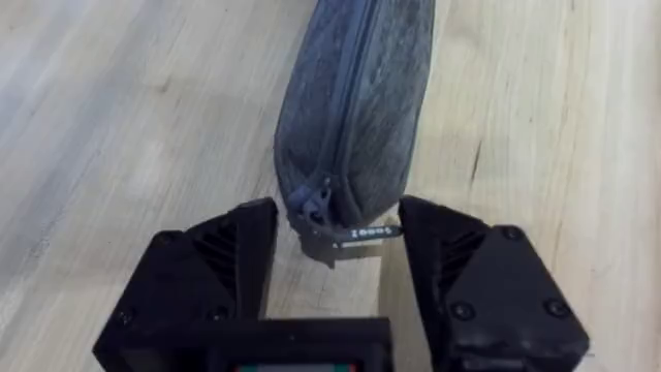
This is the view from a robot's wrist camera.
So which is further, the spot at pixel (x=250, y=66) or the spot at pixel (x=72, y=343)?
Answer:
spot at pixel (x=250, y=66)
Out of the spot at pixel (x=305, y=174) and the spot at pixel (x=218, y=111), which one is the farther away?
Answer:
spot at pixel (x=218, y=111)
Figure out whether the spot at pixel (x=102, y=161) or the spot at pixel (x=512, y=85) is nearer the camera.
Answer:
spot at pixel (x=102, y=161)
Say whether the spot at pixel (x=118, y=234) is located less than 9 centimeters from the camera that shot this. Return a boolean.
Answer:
false
